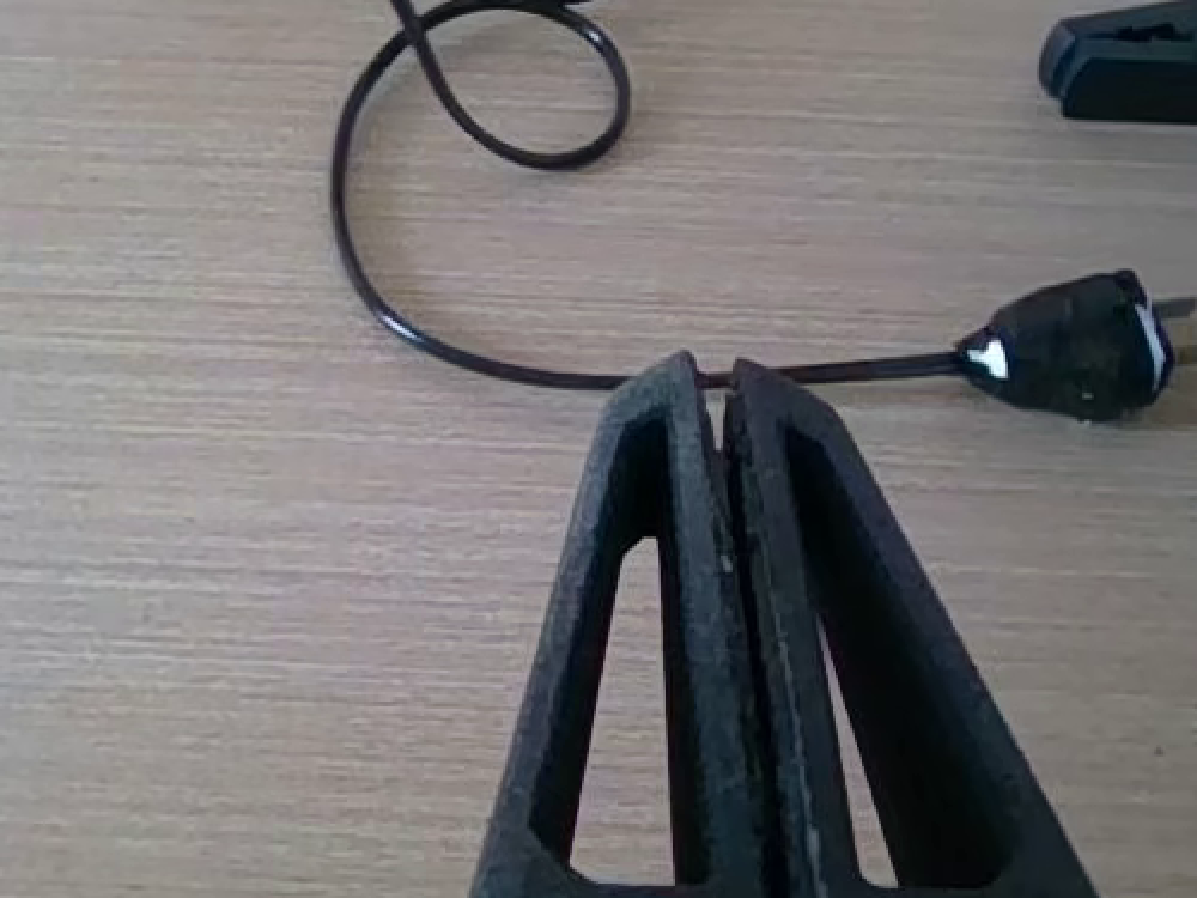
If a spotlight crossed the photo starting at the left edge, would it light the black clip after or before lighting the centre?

after

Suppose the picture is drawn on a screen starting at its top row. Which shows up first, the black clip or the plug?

the black clip

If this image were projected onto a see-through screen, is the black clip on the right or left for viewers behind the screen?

left

